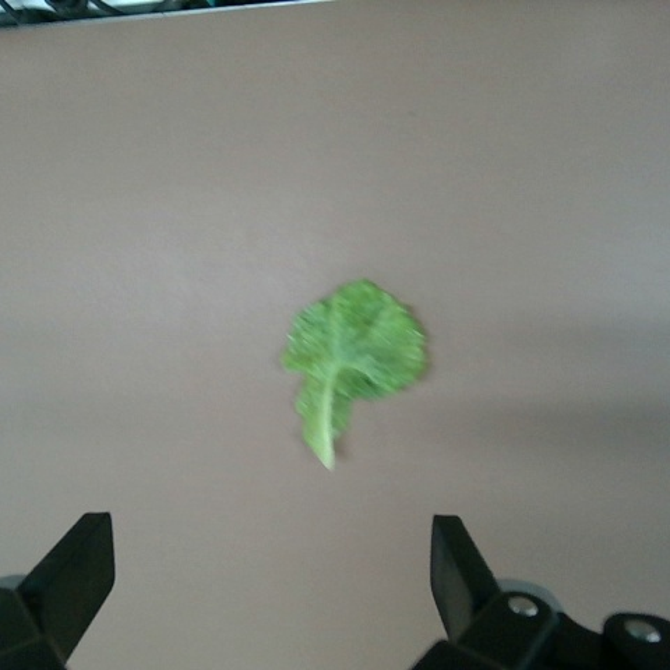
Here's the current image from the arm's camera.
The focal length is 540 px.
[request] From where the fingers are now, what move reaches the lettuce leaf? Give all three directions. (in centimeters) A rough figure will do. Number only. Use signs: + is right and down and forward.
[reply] [6, -2, 34]
